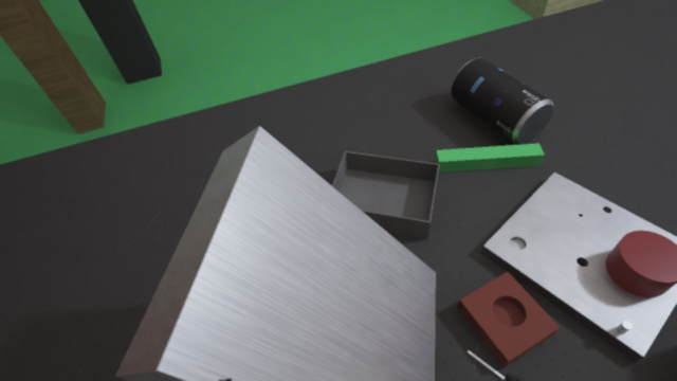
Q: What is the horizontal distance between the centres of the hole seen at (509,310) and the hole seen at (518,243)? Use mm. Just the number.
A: 80
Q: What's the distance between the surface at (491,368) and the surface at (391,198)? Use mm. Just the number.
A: 210
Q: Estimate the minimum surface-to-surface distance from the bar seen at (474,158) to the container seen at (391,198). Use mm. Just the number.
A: 16
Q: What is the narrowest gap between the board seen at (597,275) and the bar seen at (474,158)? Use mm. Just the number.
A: 25
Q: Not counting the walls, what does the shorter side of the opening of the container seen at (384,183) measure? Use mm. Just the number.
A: 83
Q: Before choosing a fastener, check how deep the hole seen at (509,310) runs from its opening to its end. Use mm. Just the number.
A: 11
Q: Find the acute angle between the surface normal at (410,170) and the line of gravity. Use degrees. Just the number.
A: 90
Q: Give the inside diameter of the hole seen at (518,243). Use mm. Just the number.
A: 16
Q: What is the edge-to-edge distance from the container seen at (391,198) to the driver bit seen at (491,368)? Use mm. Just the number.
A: 123
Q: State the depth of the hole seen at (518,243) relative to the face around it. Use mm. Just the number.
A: 6
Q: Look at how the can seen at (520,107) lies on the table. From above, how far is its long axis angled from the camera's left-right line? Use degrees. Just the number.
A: 60
